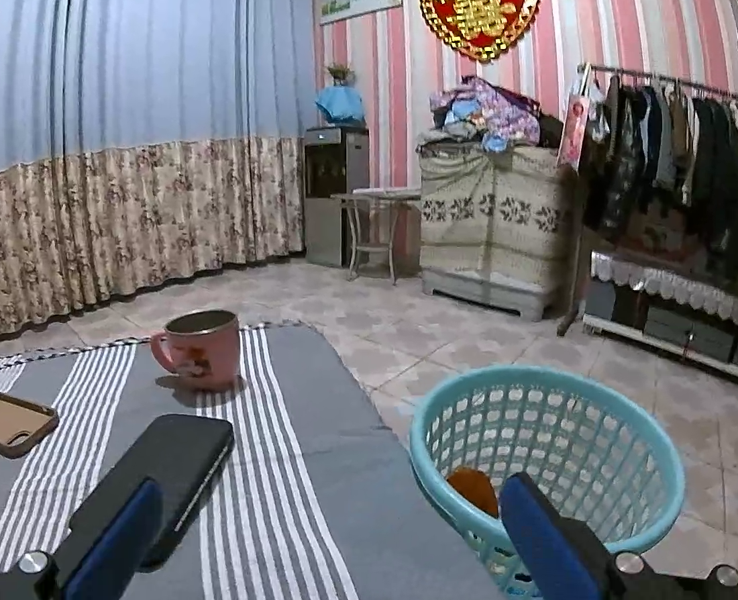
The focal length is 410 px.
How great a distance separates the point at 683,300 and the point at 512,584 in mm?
1908

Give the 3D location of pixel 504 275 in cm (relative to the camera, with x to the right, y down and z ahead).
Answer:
(69.3, -13.7, 204.0)

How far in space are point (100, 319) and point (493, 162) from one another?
223.7 cm

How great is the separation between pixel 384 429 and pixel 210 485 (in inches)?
6.14

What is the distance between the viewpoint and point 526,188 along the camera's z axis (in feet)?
6.112

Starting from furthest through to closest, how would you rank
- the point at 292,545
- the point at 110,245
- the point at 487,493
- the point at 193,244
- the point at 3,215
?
the point at 193,244 > the point at 110,245 > the point at 3,215 > the point at 487,493 > the point at 292,545

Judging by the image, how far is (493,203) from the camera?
78.06 inches

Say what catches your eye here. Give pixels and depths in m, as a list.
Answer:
- turquoise trash basket (562, 445): 0.408 m

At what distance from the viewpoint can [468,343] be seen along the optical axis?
5.673 ft

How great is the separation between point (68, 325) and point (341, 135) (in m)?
2.116

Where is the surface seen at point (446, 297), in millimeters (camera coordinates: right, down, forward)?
(437, -18, 2316)

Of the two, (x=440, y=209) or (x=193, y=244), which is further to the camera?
(x=193, y=244)

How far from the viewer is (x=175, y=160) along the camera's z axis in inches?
92.19

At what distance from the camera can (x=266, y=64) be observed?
263.7 centimetres

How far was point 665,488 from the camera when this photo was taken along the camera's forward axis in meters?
0.252

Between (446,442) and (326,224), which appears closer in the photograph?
(446,442)

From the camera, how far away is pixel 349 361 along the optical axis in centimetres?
153.5

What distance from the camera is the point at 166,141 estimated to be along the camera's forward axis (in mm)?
2262
